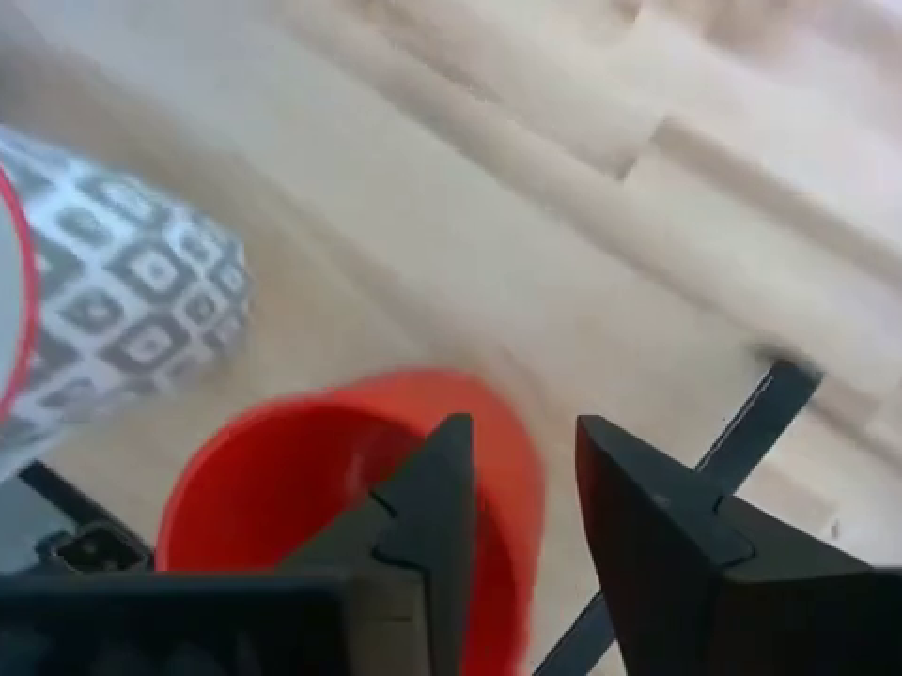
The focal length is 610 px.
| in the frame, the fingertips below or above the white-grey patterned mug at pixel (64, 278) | below |
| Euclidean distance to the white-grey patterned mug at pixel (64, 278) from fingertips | 11.1 centimeters |
